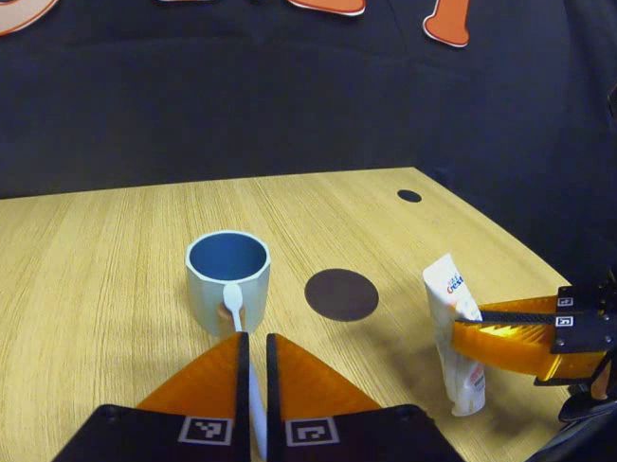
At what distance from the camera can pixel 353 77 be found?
0.570 meters

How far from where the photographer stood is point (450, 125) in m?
0.651

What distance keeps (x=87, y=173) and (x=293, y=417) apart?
61.8 cm

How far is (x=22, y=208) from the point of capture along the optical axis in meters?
0.417

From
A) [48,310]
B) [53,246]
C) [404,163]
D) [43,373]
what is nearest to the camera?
[43,373]

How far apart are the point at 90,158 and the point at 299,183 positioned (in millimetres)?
453

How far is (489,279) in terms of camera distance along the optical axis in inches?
18.14

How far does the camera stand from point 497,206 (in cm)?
79.0

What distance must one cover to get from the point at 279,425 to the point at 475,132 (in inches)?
30.92

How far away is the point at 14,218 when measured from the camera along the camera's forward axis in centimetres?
38.7

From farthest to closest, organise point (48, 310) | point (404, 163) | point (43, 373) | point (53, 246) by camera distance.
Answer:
1. point (404, 163)
2. point (53, 246)
3. point (48, 310)
4. point (43, 373)

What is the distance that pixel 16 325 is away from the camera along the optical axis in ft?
0.752

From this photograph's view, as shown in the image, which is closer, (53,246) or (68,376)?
(68,376)

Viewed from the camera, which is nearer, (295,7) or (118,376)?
(118,376)

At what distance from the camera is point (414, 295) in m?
0.420

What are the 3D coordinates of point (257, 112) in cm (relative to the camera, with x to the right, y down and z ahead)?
(-9.4, -26.2, 54.1)

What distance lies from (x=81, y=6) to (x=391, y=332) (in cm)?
73.4

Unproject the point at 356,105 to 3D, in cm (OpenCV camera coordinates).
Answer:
(11.9, -31.6, 62.6)

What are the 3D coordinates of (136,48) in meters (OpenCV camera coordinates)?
(-0.275, -0.346, 0.358)

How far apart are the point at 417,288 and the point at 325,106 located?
44.5cm

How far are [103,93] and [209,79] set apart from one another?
0.648 ft

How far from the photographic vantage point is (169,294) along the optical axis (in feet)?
1.153
